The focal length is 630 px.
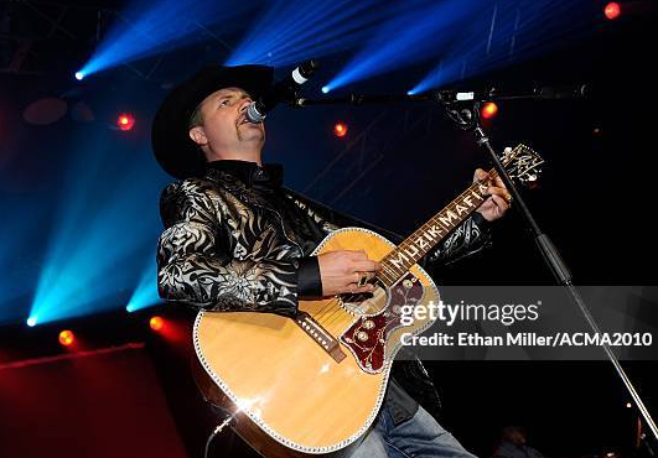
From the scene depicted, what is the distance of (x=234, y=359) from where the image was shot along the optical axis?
2.40 metres

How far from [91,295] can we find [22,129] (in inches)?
86.5

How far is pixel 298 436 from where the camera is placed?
2.26m

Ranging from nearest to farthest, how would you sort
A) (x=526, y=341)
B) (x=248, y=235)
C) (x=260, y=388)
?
(x=260, y=388) → (x=248, y=235) → (x=526, y=341)

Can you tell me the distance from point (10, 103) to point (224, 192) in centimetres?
589

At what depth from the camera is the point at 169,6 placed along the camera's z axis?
25.0 ft

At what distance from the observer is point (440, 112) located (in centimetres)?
1068

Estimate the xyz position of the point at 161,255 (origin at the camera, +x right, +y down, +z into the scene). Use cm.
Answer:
(-68, 11, 257)

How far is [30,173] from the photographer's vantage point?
763 cm

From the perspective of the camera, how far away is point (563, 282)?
2.29 meters

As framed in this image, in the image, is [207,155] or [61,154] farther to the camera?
[61,154]

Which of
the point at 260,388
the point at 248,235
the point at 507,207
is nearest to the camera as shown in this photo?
the point at 260,388

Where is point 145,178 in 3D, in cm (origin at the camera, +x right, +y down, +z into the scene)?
(-250, -68, 860)

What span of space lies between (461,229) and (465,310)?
6.17 metres

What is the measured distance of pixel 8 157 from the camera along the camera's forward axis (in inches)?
295

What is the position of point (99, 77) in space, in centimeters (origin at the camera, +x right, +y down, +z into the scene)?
(-285, -189, 786)

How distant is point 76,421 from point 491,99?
260 inches

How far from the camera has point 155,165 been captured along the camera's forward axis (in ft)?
28.3

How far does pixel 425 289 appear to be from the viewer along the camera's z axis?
2.89 meters

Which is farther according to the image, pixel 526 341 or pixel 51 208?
pixel 526 341

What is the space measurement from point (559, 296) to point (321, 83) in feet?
15.6

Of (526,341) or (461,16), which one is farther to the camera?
(526,341)

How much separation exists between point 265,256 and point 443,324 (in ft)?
22.3
